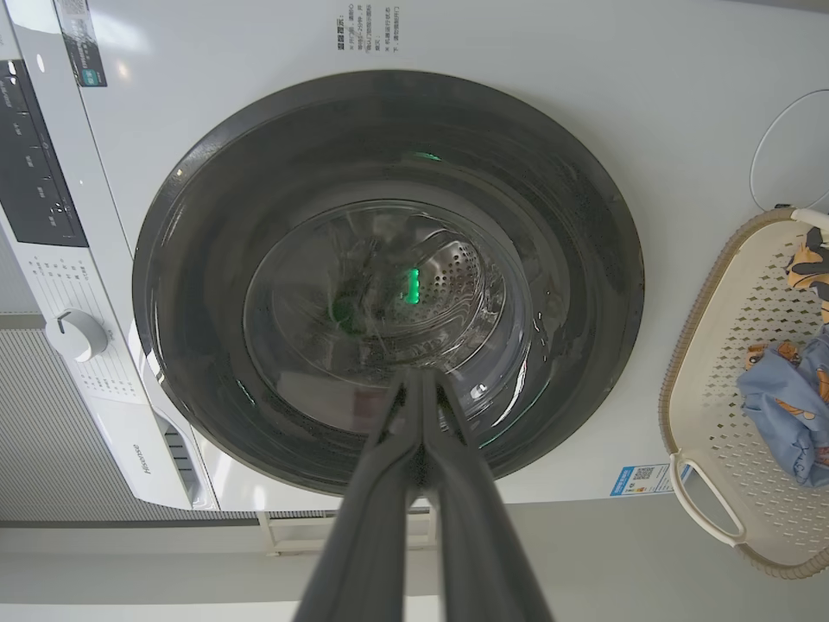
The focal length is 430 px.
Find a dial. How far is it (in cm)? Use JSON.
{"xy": [77, 338], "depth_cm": 41.5}
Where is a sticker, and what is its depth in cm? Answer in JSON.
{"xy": [77, 22], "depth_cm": 28.7}
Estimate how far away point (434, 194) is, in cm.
35.4
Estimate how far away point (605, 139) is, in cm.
34.6
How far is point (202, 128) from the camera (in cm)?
32.8
